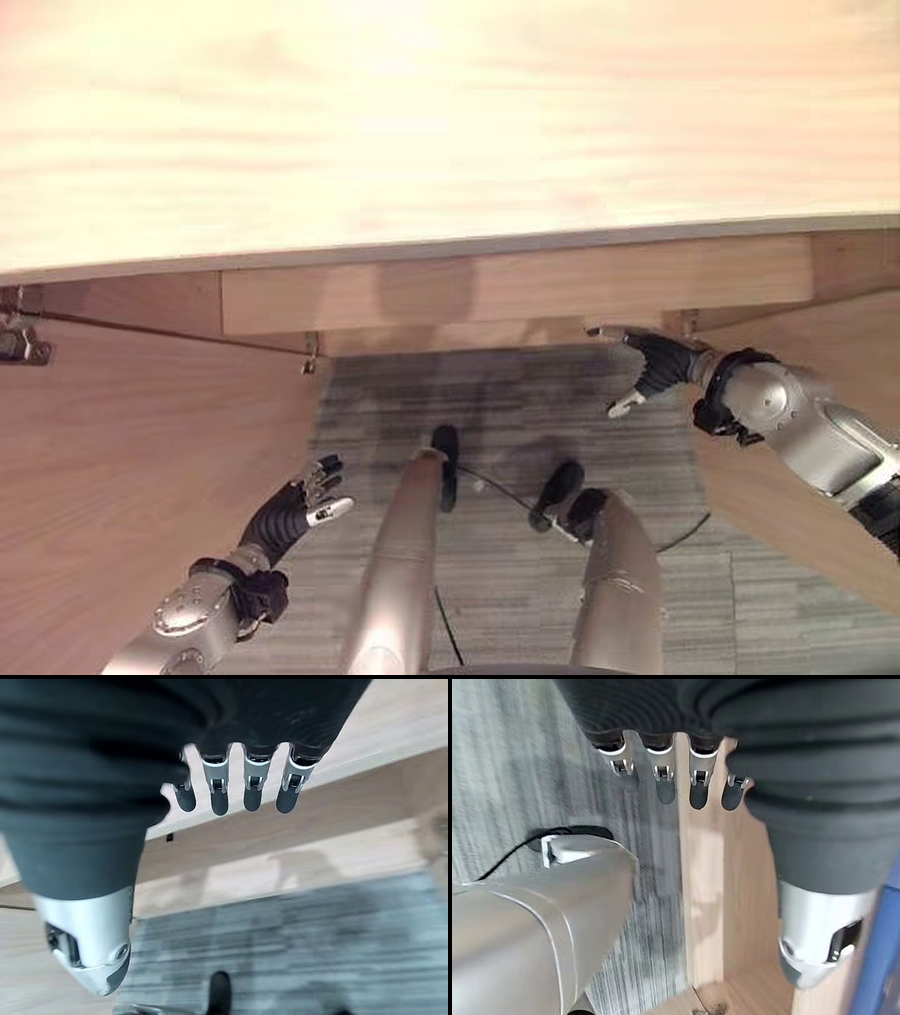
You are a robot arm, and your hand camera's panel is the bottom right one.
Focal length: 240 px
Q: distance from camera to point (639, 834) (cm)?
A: 65.2
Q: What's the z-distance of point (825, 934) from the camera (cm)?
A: 5.9
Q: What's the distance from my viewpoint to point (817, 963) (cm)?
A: 6.4
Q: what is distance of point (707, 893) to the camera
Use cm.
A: 68.8
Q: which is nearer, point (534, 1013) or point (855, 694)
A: point (855, 694)
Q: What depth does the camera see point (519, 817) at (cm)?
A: 54.9
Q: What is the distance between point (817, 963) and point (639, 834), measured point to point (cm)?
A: 60.7
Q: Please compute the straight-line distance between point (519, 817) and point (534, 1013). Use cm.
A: 51.9
